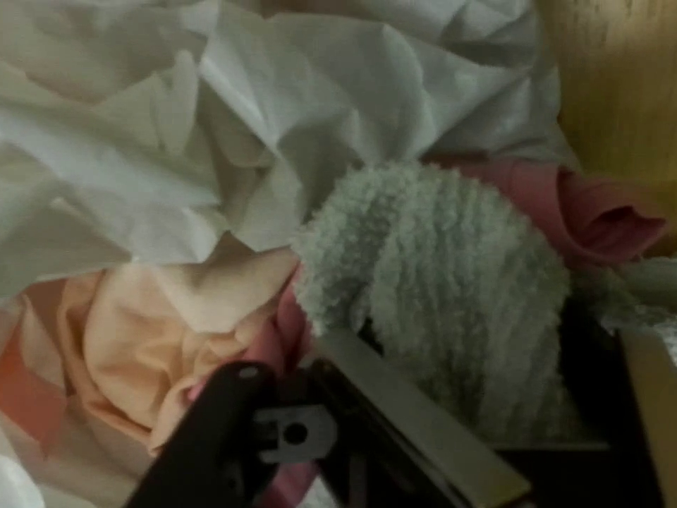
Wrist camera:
Prompt: The spot at pixel (610, 173) vs the spot at pixel (411, 360): is the first one nearer the camera?
Response: no

Prompt: The spot at pixel (465, 271) and the spot at pixel (635, 185): which of them is farther from the lens? Reply in plain English.
Response: the spot at pixel (635, 185)

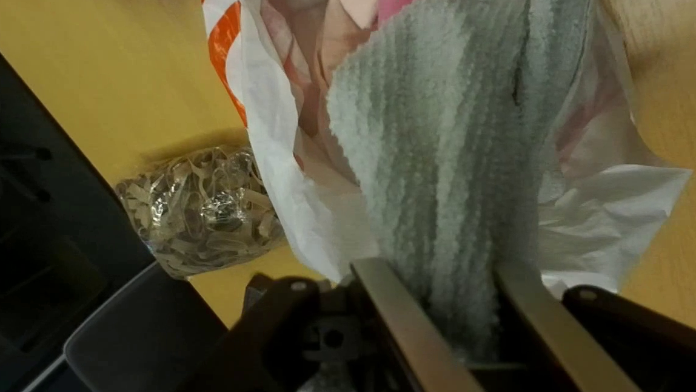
Prompt: The spot at pixel (642, 263) vs the spot at pixel (9, 27): is the first one nearer the camera?
Response: yes

Prompt: The spot at pixel (592, 352) and the spot at pixel (257, 228): which of them is farther from the lens? Reply in plain English.
Response: the spot at pixel (257, 228)

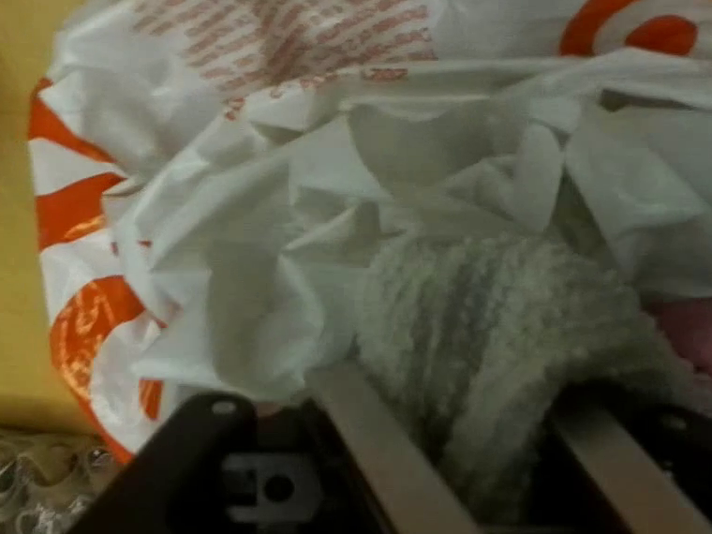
Prompt: The spot at pixel (22, 91) vs the spot at pixel (487, 434): is the first one nearer the camera?
Response: no

Prompt: The spot at pixel (374, 77) and the spot at pixel (423, 415): which of them is farther from the lens? Reply in plain English.
Response: the spot at pixel (374, 77)

